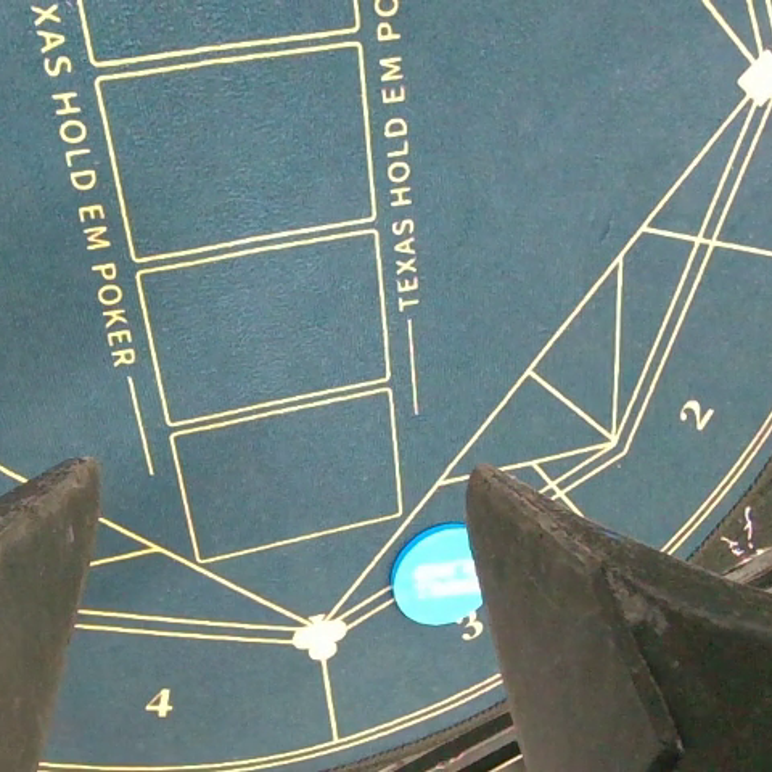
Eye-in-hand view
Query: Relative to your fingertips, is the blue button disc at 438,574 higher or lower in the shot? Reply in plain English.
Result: The blue button disc at 438,574 is lower in the shot.
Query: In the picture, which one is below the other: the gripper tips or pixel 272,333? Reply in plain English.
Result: In the picture, the gripper tips are below pixel 272,333.
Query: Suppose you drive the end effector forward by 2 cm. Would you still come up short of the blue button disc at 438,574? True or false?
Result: True
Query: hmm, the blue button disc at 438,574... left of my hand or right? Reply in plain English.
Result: To grasp the blue button disc at 438,574, the jaws have to slide right.
